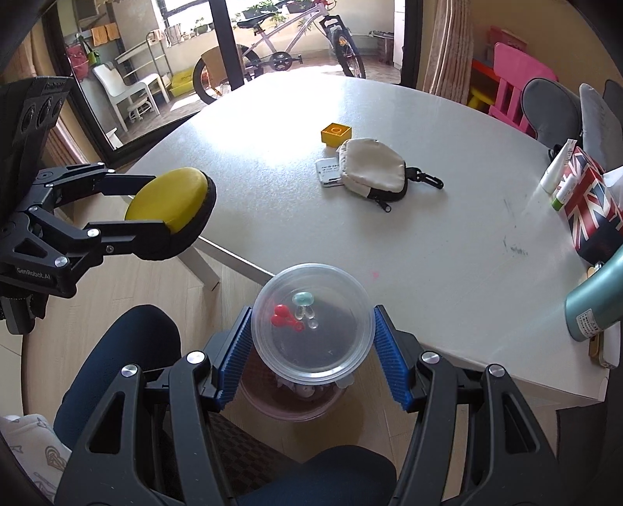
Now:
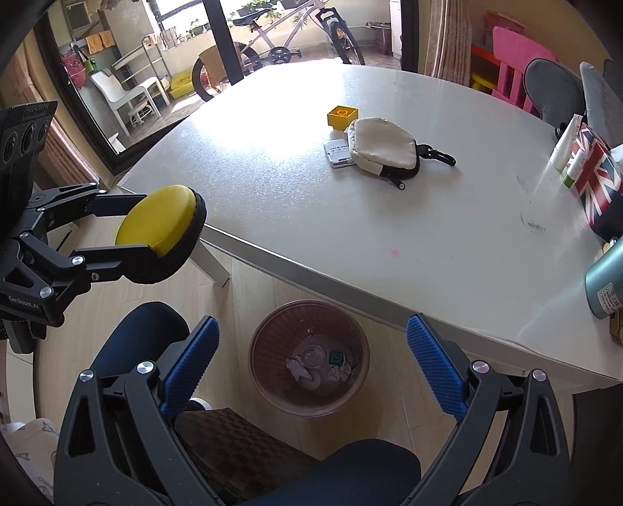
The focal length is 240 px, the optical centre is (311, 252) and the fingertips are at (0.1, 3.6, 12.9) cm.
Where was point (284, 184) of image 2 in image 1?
[275, 201]
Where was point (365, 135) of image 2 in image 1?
[355, 157]
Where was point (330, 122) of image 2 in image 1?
[324, 139]
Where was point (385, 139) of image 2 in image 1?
[375, 161]
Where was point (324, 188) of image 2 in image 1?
[313, 208]
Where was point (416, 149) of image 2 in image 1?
[404, 171]
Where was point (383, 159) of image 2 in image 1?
[370, 181]
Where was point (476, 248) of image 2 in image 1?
[455, 271]
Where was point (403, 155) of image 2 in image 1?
[391, 178]
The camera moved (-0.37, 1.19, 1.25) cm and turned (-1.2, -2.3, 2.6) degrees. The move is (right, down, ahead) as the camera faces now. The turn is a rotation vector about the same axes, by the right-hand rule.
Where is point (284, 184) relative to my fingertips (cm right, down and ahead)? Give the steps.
Match in image 1: (275, 201)
Lens distortion: too large to triangulate
Depth ≈ 24.8 cm
Right of the camera ≈ -2.9 cm
Down from the camera ≈ -7.3 cm
Offset = (right, down, depth) - fingertips = (-2.9, -7.3, 24.8) - (0.1, 3.6, 12.9) = (-3.0, -10.9, 11.9) cm
Would the fingertips close on that exact spot? no
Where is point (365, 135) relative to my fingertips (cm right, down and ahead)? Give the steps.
Match in image 1: (355, 157)
Lens distortion: too large to triangulate
Depth ≈ 23.0 cm
Right of the camera ≈ 5.7 cm
Down from the camera ≈ -12.4 cm
Offset = (right, down, depth) - fingertips = (5.7, -12.4, 23.0) - (0.1, 3.6, 12.9) = (5.6, -16.0, 10.1) cm
Would the fingertips close on that exact spot? no
